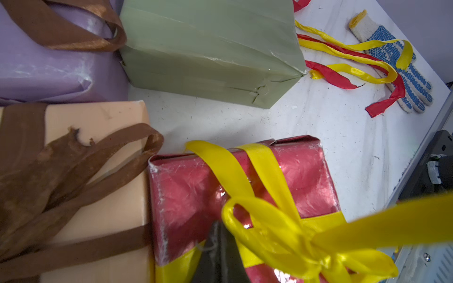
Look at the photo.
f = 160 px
Suppose the right side of the image were blacked out. Would the part of the purple box at (46, 75) be hidden? Answer: No.
A puck slides from the purple box at (46, 75) horizontally toward the right border of the image. Will it go over the image's central vertical line? Answer: Yes.
